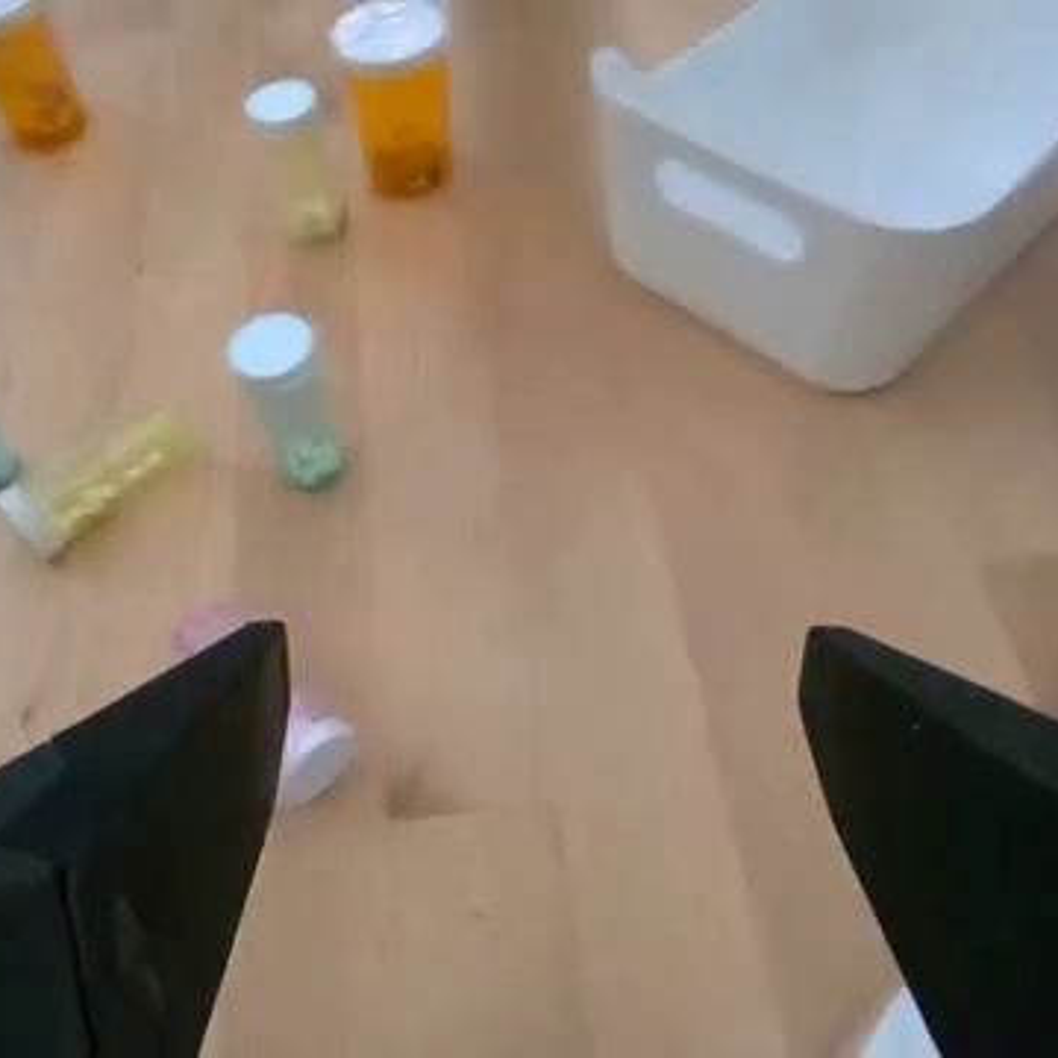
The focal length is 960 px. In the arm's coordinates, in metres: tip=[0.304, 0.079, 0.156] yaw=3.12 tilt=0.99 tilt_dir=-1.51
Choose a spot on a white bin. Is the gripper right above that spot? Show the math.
White bin: pixel (841, 151)
Where the gripper would land: (572, 979)
Error right in the image ≈ 0.133 m
Error up in the image ≈ 0.309 m
Image right, in the arm's axes = (cos(yaw), sin(yaw)) = (cos(3.12), sin(3.12)) = (-1.000, 0.022)
Image up, in the arm's axes = (-sin(yaw), cos(yaw)) = (-0.022, -1.000)
Move = error right × image right + error up × image up = 0.133 × (-1.000, 0.022) + 0.309 × (-0.022, -1.000) = (-0.140, -0.306) m
Target = tip + move = (0.304, 0.079) + (-0.140, -0.306) = (0.164, -0.227) m
Length of the move = √((-0.140)² + (-0.306)²) = 0.337 m
Lined up (within 0.02 m)? 0.337 ≥ 0.02, so no
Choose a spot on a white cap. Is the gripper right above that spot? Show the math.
White cap: pixel (280, 104)
Where the gripper would land: (572, 979)
Error right in the image ≈ -0.088 m
Error up in the image ≈ 0.293 m
Image right, in the arm's axes = (cos(yaw), sin(yaw)) = (cos(3.12), sin(3.12)) = (-1.000, 0.022)
Image up, in the arm's axes = (-sin(yaw), cos(yaw)) = (-0.022, -1.000)
Move = error right × image right + error up × image up = -0.088 × (-1.000, 0.022) + 0.293 × (-0.022, -1.000) = (0.082, -0.295) m
Target = tip + move = (0.304, 0.079) + (0.082, -0.295) = (0.386, -0.216) m
Length of the move = √(0.082² + (-0.295)²) = 0.306 m
Lined up (within 0.02 m)? 0.306 ≥ 0.02, so no
